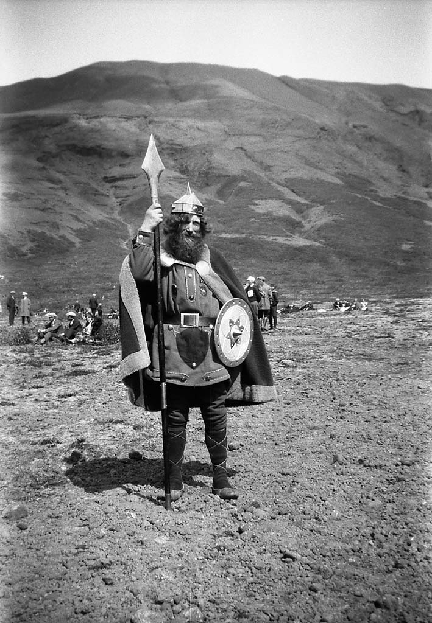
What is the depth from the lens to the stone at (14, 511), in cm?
441.8
